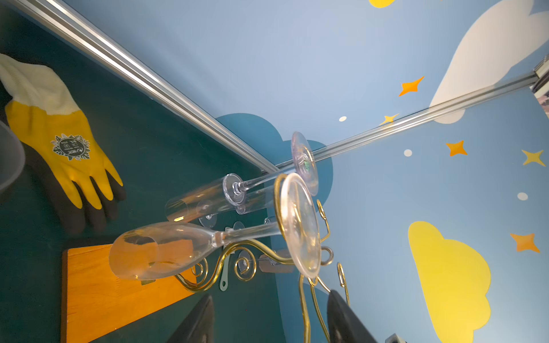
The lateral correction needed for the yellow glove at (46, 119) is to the left.
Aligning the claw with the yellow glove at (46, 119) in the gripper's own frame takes 0.313 m to the left and 0.052 m up.
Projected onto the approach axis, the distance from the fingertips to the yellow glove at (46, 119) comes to 0.230 m.
